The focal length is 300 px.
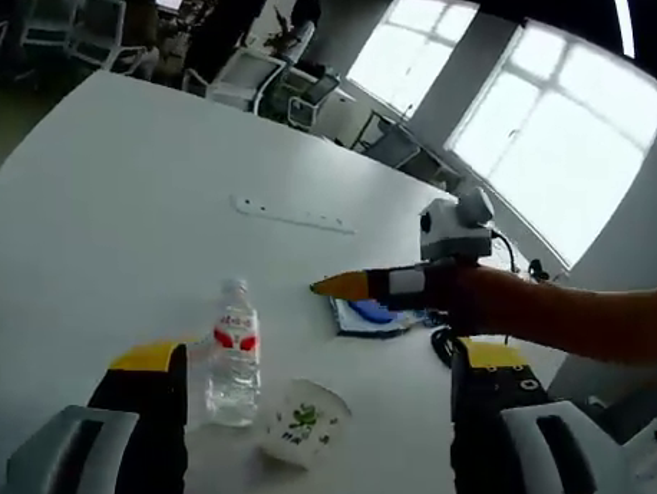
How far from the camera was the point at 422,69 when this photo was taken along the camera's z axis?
10.296 feet

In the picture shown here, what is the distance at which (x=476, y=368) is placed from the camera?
89 millimetres

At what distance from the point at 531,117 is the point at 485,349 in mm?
2962

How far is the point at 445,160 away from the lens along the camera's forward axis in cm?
281.0

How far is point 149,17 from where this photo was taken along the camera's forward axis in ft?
4.766

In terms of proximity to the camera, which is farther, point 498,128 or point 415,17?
point 415,17

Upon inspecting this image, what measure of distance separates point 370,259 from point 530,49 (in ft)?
10.080

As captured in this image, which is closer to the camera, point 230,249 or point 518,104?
point 230,249

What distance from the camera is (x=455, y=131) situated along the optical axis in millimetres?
2724

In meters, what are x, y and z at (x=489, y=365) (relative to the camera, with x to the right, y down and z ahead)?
(0.056, 0.042, 0.089)

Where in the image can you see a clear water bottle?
[233, 355]

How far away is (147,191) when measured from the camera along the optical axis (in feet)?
1.415

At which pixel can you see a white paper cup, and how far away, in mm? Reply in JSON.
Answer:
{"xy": [301, 421], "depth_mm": 247}

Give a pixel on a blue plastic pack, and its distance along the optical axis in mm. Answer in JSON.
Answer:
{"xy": [366, 312], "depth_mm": 494}

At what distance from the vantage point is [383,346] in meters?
0.468

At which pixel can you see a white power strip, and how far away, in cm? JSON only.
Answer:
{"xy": [290, 213], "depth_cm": 62.6}

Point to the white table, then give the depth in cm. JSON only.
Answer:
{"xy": [96, 216], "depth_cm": 33.4}

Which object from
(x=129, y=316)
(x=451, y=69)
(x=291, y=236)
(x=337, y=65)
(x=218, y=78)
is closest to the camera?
(x=129, y=316)

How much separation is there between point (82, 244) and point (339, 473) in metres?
0.408

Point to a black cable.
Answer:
(442, 342)

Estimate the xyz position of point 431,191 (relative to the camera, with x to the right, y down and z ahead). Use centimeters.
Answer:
(55.1, -28.6, 153.7)

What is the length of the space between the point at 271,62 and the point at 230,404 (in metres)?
2.047

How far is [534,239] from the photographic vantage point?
206.4 cm
